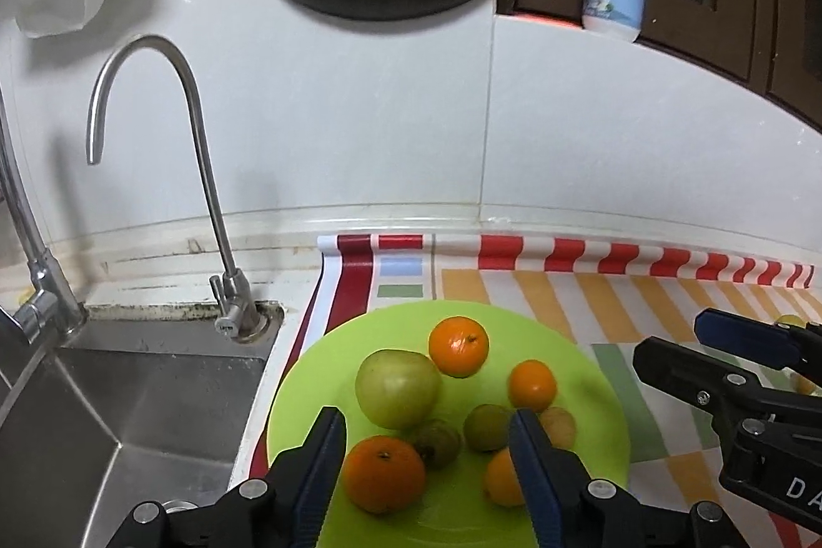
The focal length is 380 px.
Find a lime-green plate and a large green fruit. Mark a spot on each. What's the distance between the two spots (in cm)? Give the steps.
Lime-green plate: at (588, 394), depth: about 23.9 cm
Large green fruit: at (398, 397), depth: about 20.8 cm
Gap across the image: about 12.5 cm
Depth gap = 23.9 - 20.8 = 3.1 cm
Total distance = sqrt(gap across the image^2 + depth gap^2) = sqrt(12.5^2 + 3.1^2) = 12.9 cm
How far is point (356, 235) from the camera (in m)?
0.35
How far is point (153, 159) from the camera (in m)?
0.30
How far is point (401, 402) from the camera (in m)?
0.21
